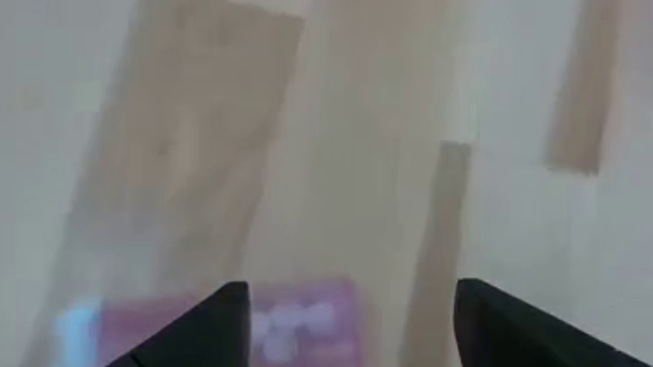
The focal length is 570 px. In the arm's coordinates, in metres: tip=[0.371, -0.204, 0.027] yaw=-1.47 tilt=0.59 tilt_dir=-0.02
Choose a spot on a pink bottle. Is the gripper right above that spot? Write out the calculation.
Pink bottle: pixel (318, 332)
Going straight down, the gripper lands at: (332, 316)
Offset right in the picture ≈ -0.003 m
Offset up in the picture ≈ -0.005 m
Picture right, in the arm's axes = (cos(yaw), sin(yaw)) = (cos(-1.47), sin(-1.47)) = (0.101, -0.995)
Picture up, in the arm's axes = (-sin(yaw), cos(yaw)) = (0.995, 0.101)
Move = offset right · picture right + offset up · picture up = -0.003 · (0.101, -0.995) + (-0.005) · (0.995, 0.101) = (-0.005, 0.002) m
Goal = tip + move = (0.371, -0.204) + (-0.005, 0.002) = (0.366, -0.202) m
Distance to move = √((-0.005)² + 0.002²) = 0.005 m
Lined up (within 0.02 m)? 0.005 < 0.02, so yes
